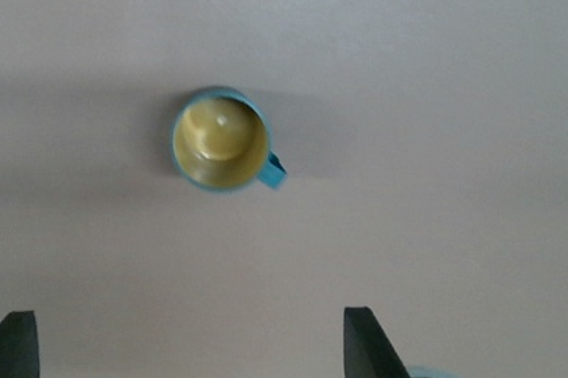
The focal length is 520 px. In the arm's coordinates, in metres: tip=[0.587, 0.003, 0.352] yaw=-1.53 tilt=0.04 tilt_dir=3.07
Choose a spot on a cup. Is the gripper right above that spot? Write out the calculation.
Cup: pixel (220, 132)
Spot straight below the gripper: (212, 134)
Gap right in the picture ≈ 0.007 m
Gap up in the picture ≈ 0.002 m
Picture right, in the arm's axes = (cos(yaw), sin(yaw)) = (cos(-1.53), sin(-1.53)) = (0.041, -0.999)
Picture up, in the arm's axes = (-sin(yaw), cos(yaw)) = (0.999, 0.041)
Move = gap right * picture right + gap up * picture up = 0.007 * (0.041, -0.999) + 0.002 * (0.999, 0.041) = (0.002, -0.007) m
Target = tip + move = (0.587, 0.003) + (0.002, -0.007) = (0.589, -0.004) m
Distance to move = sqrt(0.002^2 + (-0.007)^2) = 0.007 m
Lined up (within 0.02 m)? 0.007 < 0.02, so yes
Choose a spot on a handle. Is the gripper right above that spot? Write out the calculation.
Handle: pixel (271, 174)
Spot straight below the gripper: (212, 134)
Gap right in the picture ≈ 0.056 m
Gap up in the picture ≈ -0.036 m
Picture right, in the arm's axes = (cos(yaw), sin(yaw)) = (cos(-1.53), sin(-1.53)) = (0.041, -0.999)
Picture up, in the arm's axes = (-sin(yaw), cos(yaw)) = (0.999, 0.041)
Move = gap right * picture right + gap up * picture up = 0.056 * (0.041, -0.999) + (-0.036) * (0.999, 0.041) = (-0.034, -0.057) m
Target = tip + move = (0.587, 0.003) + (-0.034, -0.057) = (0.553, -0.054) m
Distance to move = sqrt((-0.034)^2 + (-0.057)^2) = 0.066 m
Lined up (within 0.02 m)? 0.066 >= 0.02, so no
